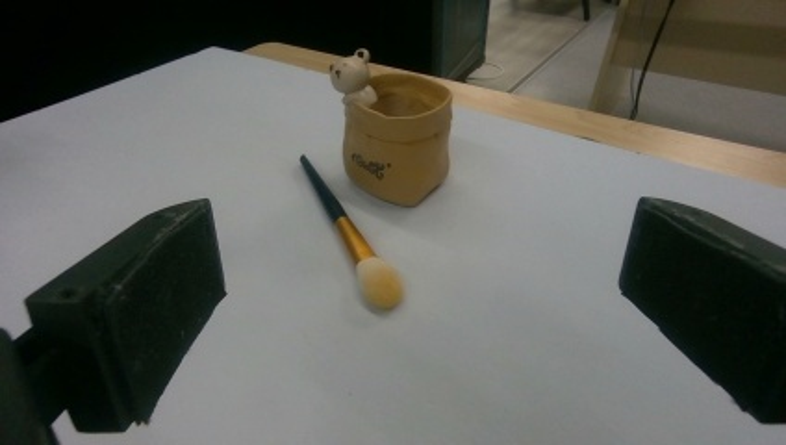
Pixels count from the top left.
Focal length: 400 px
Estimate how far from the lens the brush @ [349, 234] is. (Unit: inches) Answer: The camera is 10.9 inches from the brush @ [349, 234].
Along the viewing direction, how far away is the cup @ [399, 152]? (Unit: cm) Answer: 27.9 centimetres from the camera.
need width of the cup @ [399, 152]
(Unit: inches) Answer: Somewhere near 3.1 inches.
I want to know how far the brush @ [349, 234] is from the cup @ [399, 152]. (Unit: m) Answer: ~0.066 metres
